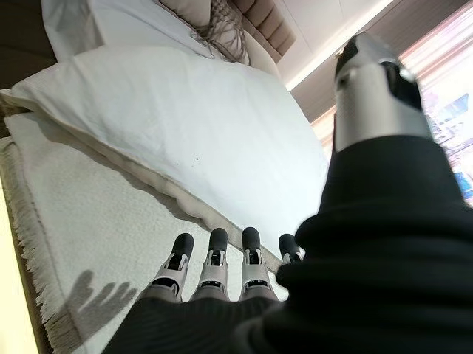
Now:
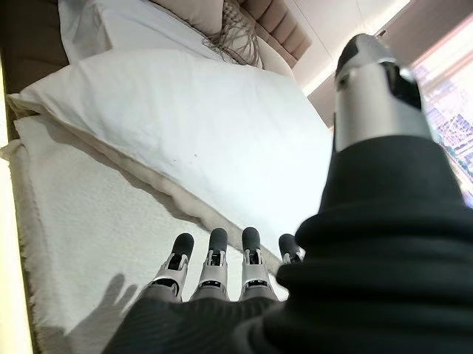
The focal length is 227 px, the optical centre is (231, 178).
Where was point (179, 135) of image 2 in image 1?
[179, 138]
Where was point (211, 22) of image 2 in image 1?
[199, 14]
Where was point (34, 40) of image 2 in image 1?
[16, 28]
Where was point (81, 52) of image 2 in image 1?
[67, 42]
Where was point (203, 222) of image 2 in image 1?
[204, 222]
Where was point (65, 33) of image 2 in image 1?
[48, 20]
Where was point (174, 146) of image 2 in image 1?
[175, 149]
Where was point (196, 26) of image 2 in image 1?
[183, 16]
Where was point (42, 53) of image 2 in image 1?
[26, 42]
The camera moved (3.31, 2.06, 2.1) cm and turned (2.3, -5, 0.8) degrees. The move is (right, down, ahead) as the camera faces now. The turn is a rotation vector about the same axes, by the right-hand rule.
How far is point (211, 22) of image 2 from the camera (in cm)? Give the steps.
In image 1: (199, 14)
Lens distortion: small
Corrected for the turn = (199, 14) rotated by (-2.3, 5, -0.8) degrees = (217, 29)
Shift in y = 29 - 22 = 7 px, too small to triangulate
Estimated depth: about 110.8 cm
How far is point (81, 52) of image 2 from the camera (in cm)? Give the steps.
In image 1: (67, 42)
Lens distortion: small
Corrected for the turn = (67, 42) rotated by (-2.3, 5, -0.8) degrees = (97, 63)
Shift in x = 97 - 81 = 16 px
Pixels from centre = 97 - 231 = -134 px
Depth = (focal length * move right - pixels from centre * move ahead) / shift = (227 * 3.31 - (-134) * 2.1) / 16 = (751.37 - (-281.4)) / 16 = 1032.77 / 16 = 64.5 cm
